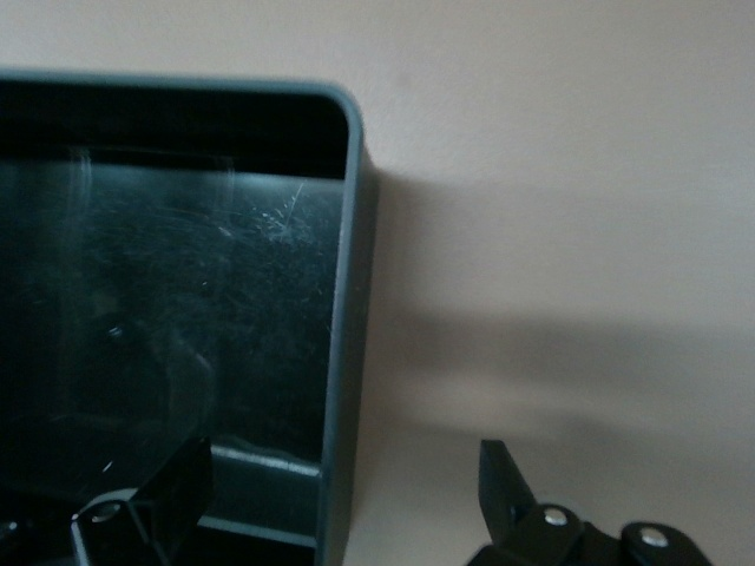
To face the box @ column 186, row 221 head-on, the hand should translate 9.7 cm left and 8.4 cm up.
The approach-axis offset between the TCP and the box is 10.2 cm.
